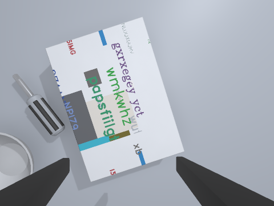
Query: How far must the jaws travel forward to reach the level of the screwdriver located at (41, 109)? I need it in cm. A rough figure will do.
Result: Approx. 9 centimeters.
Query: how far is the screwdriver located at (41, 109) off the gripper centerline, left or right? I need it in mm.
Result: Approximately 120 millimeters left.
